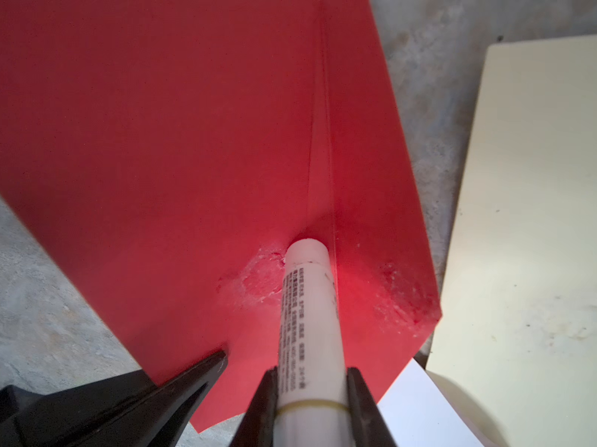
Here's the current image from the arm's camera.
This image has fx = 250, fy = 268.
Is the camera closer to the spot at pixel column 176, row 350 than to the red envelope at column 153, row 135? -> Nope
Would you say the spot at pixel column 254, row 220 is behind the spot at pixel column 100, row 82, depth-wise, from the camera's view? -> Yep
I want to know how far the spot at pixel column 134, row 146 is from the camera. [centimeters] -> 8.8 cm
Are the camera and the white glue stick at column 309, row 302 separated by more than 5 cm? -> Yep
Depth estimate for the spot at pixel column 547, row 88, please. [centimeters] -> 9.3 cm
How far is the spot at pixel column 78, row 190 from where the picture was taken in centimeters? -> 8.3 cm
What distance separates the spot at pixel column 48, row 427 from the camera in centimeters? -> 9.5 cm
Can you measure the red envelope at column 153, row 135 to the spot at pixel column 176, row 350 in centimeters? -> 9.5 cm
